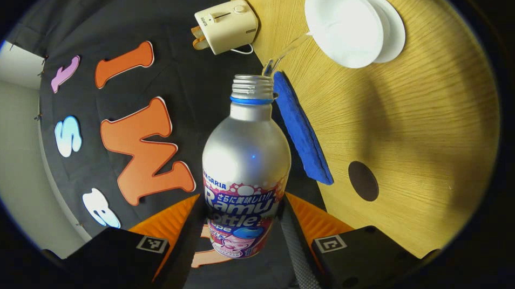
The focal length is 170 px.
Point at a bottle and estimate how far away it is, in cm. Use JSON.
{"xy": [246, 155], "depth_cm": 8.9}
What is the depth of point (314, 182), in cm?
52.8
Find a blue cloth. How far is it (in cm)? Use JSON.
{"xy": [297, 123], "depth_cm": 42.3}
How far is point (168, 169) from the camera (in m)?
0.515
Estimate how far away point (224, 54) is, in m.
0.582
